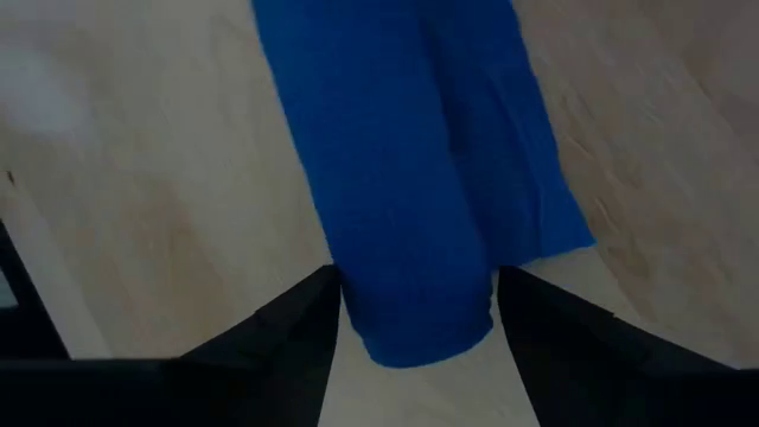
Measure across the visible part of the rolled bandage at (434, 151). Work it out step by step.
Actual size ≈ 6.9 cm
Edges: (312, 191), (547, 115)
Size in the image = √((547 - 312)² + (191 - 115)²) = 247 px
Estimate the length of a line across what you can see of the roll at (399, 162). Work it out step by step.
Actual size ≈ 6.9 cm
Edges: (312, 191), (546, 115)
Size in the image = √((546 - 312)² + (191 - 115)²) = 246 px
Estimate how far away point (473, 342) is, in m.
0.098
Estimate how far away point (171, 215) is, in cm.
16.8
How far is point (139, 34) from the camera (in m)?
0.164
